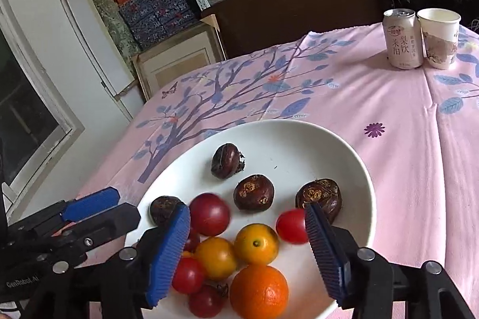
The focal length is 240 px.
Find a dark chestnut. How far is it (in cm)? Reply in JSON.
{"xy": [254, 192], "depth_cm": 23.1}
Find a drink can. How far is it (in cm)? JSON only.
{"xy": [401, 27], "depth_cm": 27.8}
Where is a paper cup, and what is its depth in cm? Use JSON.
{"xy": [439, 24], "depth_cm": 23.2}
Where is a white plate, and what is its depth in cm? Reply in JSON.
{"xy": [294, 152], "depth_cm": 26.9}
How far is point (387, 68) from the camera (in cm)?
34.3
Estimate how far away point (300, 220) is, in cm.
18.3
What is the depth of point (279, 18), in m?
1.050
